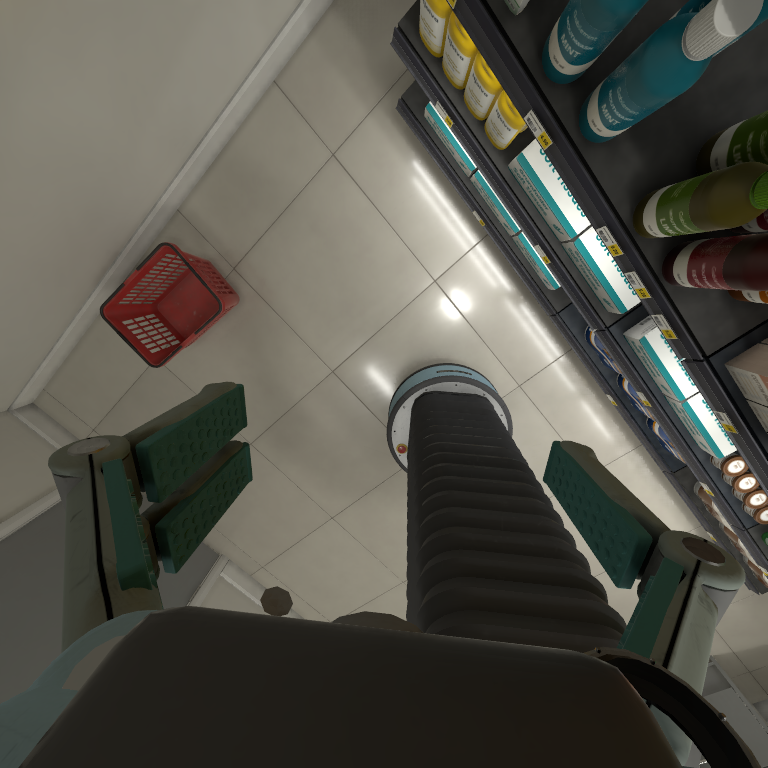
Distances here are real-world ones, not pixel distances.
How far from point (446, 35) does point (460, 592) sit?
1.01 m

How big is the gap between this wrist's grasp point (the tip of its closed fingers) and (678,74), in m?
0.52

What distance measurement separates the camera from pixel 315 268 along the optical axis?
4.405ft

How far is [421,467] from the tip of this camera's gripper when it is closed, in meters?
0.72

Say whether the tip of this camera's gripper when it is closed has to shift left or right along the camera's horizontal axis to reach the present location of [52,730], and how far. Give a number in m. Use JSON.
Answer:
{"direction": "left", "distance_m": 0.020}

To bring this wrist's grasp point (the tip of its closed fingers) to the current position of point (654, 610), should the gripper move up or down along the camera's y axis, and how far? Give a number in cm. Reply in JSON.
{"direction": "down", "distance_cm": 1.8}

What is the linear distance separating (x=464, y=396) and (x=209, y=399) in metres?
1.14

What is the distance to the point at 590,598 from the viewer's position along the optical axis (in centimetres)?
46.7

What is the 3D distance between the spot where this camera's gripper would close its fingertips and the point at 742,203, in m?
0.53

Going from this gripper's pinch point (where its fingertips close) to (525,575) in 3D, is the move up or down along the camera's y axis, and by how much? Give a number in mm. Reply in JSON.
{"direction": "down", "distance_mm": 273}

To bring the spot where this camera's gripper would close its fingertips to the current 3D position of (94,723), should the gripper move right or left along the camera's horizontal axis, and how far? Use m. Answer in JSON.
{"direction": "left", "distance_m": 0.018}

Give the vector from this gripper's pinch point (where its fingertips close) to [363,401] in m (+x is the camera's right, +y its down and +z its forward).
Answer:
(-0.102, 0.058, 1.400)

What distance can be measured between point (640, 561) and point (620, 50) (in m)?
0.71

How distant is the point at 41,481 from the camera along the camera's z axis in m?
1.51

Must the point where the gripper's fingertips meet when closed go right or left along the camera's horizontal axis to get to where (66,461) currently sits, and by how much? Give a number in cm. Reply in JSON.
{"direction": "left", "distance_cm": 7.6}

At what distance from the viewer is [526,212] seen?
82.8 centimetres

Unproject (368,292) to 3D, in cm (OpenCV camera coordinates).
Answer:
(-6.6, -38.7, 136.0)

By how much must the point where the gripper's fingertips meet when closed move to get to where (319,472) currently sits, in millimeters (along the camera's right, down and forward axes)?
(-342, 439, 1555)

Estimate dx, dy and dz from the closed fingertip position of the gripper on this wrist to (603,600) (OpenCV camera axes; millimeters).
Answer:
(334, 309, 366)

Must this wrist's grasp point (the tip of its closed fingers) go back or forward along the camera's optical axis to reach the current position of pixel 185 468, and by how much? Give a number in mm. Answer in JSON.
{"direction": "back", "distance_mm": 34}
